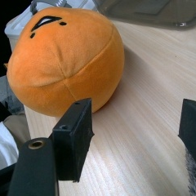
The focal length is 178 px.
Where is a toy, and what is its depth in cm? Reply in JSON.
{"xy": [66, 57], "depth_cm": 14.2}
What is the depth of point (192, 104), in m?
0.091
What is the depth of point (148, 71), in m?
0.221
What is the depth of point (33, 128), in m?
0.227
